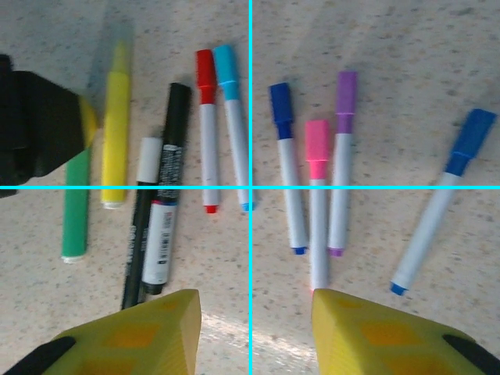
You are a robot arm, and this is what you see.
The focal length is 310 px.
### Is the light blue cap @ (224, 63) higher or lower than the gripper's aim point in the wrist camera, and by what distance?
Up: 59 mm.

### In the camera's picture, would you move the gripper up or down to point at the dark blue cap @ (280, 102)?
Up.

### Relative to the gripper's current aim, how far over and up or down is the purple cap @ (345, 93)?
Right: 52 mm; up: 45 mm.

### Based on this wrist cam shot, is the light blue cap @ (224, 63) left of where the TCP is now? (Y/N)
Y.

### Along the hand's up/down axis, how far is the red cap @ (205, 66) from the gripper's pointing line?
Up: 57 mm.

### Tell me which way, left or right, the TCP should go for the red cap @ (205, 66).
Left.

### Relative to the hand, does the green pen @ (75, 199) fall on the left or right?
Left.

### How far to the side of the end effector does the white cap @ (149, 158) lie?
Left: 72 mm.

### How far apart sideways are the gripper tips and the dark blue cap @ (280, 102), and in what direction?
Right: 16 mm.

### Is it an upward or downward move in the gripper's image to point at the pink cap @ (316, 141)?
Up.

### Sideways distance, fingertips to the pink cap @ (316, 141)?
Right: 37 mm.

